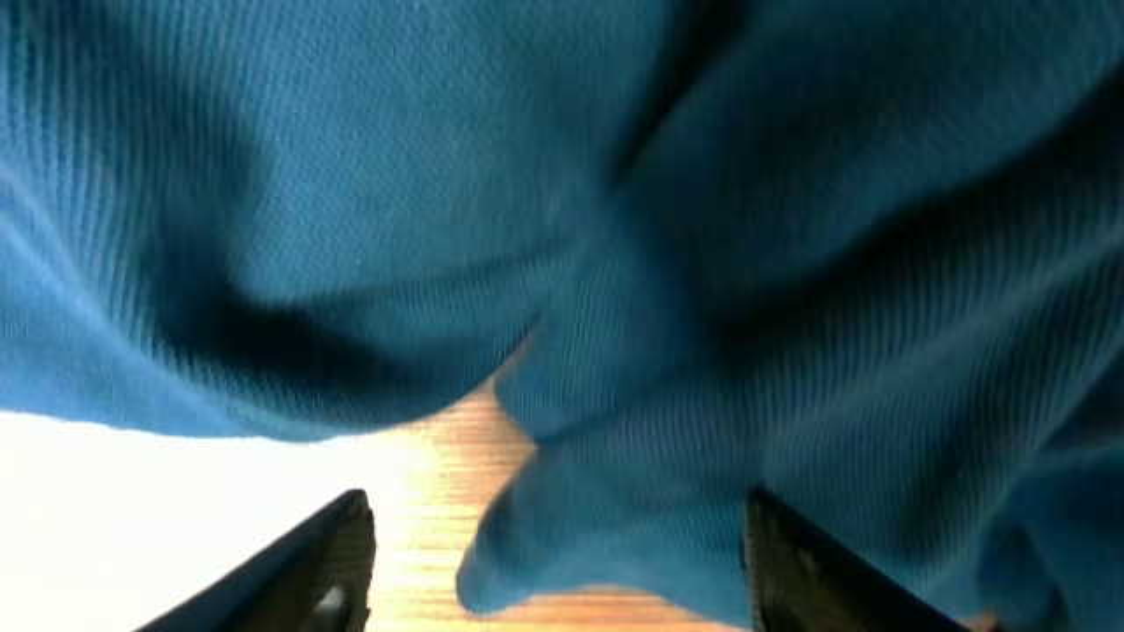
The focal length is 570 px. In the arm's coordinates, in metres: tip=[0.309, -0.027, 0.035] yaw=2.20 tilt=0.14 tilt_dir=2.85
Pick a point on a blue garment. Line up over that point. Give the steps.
Blue garment: pixel (766, 201)
Spot straight below the gripper: (541, 401)
Offset right in the picture: about 0.040 m
Offset up in the picture: about 0.049 m
Picture right, in the arm's axes = (cos(yaw), sin(yaw)) = (cos(2.20), sin(2.20)) = (-0.589, 0.808)
Picture up, in the arm's axes = (-sin(yaw), cos(yaw)) = (-0.808, -0.589)
Move = offset right * picture right + offset up * picture up = 0.040 * (-0.589, 0.808) + 0.049 * (-0.808, -0.589) = (-0.063, 0.003) m
Target = tip + move = (0.309, -0.027) + (-0.063, 0.003) = (0.246, -0.024) m
Distance to move = sqrt((-0.063)^2 + 0.003^2) = 0.063 m
Already lined up (within 0.02 m)? 0.063 >= 0.02, so no
